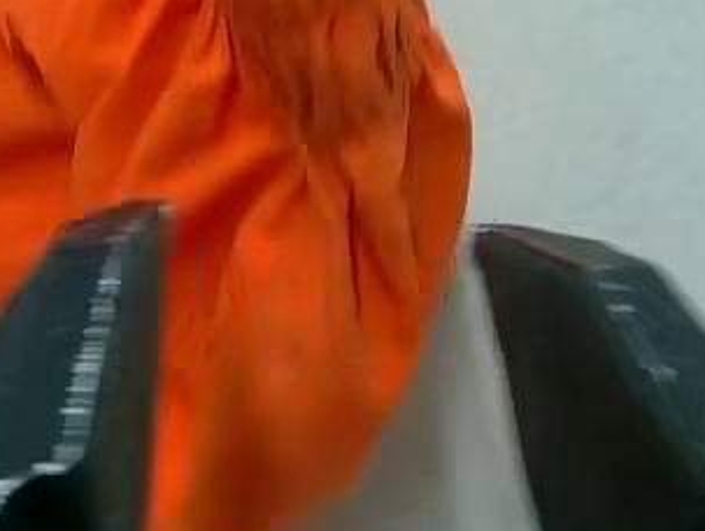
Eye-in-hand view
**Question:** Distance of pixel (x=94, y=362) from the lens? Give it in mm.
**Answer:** 65 millimetres

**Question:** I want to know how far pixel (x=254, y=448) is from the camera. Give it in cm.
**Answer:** 11 centimetres

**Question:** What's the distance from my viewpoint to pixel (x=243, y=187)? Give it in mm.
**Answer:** 115 millimetres

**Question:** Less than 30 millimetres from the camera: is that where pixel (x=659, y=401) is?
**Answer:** No

